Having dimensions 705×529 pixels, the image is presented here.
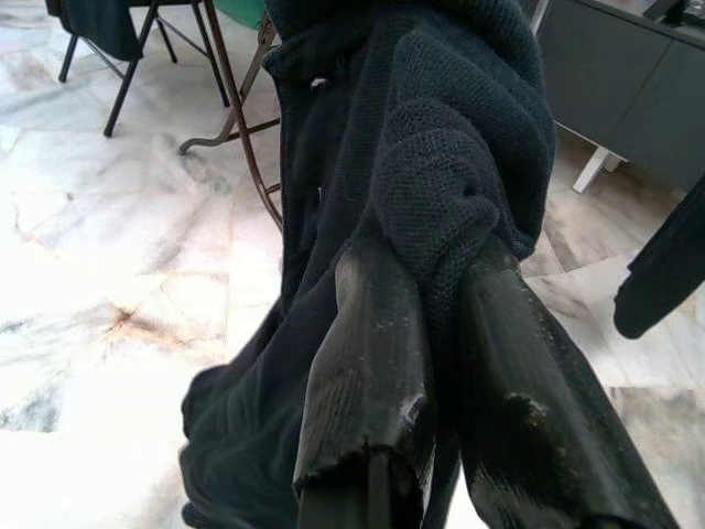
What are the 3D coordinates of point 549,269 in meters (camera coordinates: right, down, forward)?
(0.537, 0.030, 1.213)

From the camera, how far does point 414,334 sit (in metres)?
0.058

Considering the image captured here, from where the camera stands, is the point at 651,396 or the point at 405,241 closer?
the point at 405,241

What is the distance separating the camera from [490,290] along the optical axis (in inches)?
2.52

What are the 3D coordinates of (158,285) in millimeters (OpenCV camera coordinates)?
(-444, 62, 1003)

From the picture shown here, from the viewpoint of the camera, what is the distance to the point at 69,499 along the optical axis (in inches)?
27.95

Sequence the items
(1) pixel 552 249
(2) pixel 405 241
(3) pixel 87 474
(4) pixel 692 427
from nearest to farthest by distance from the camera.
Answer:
1. (2) pixel 405 241
2. (3) pixel 87 474
3. (4) pixel 692 427
4. (1) pixel 552 249

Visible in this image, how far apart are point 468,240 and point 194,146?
4.655 feet

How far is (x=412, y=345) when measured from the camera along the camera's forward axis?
0.057m

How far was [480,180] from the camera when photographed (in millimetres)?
77

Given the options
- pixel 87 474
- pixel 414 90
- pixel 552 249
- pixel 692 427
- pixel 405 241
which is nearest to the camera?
pixel 405 241

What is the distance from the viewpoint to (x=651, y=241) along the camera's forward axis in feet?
2.909

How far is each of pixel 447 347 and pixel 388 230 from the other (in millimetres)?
21

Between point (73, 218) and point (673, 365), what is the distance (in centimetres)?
149.7

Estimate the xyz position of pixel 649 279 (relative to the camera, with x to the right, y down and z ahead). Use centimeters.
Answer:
(57.9, 4.1, 86.3)

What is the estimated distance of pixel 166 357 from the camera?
2.933ft

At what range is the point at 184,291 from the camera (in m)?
1.003

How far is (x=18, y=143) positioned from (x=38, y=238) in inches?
15.85

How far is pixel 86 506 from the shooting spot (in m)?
0.708

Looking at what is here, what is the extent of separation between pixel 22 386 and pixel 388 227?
0.997 metres

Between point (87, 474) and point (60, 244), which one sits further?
point (60, 244)

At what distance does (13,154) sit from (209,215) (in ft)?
1.912

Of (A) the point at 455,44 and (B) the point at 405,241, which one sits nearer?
(B) the point at 405,241
